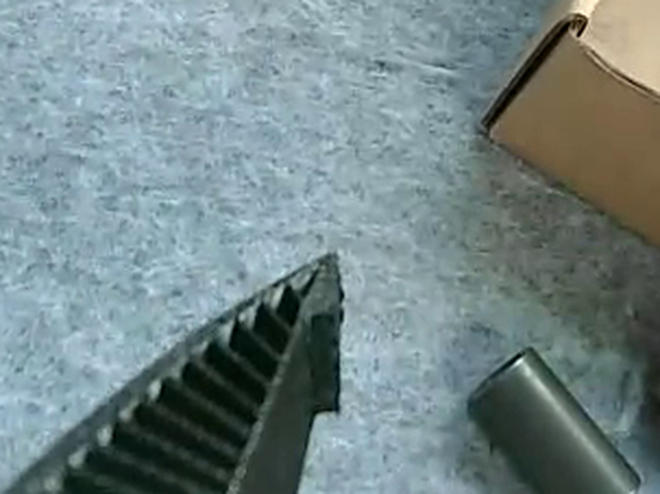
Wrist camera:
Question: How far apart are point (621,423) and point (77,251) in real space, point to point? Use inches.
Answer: 4.7 inches

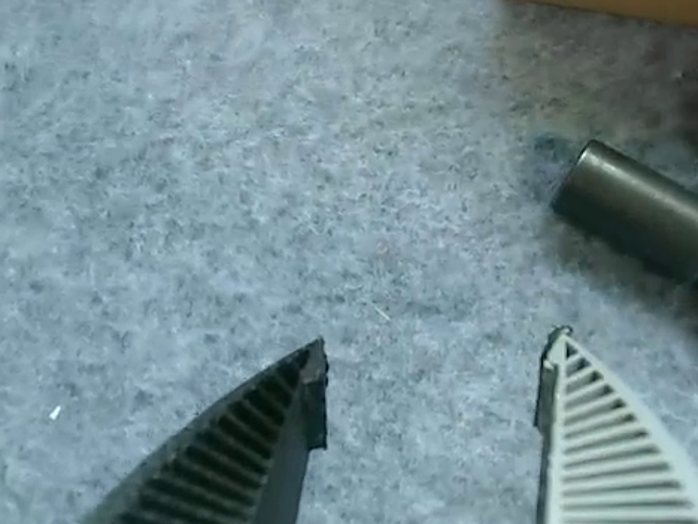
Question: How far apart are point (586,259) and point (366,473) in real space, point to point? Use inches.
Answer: 2.7 inches

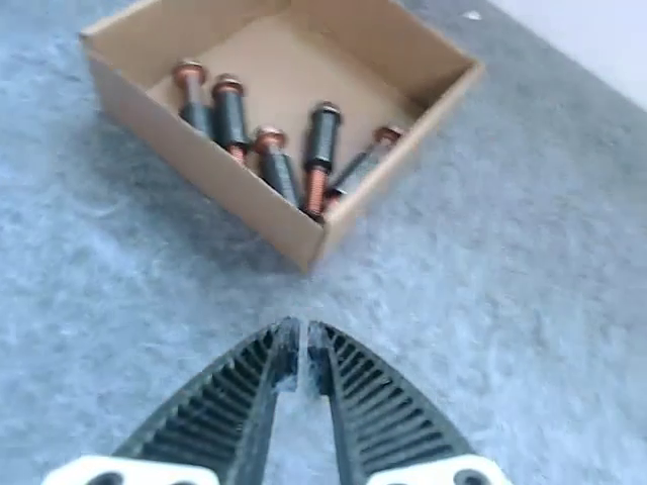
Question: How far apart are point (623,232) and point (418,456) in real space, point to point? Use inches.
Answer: 11.0 inches

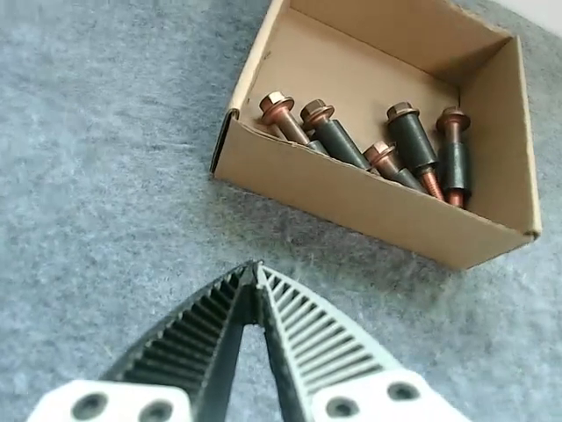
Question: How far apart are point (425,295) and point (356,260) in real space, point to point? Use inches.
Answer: 1.6 inches

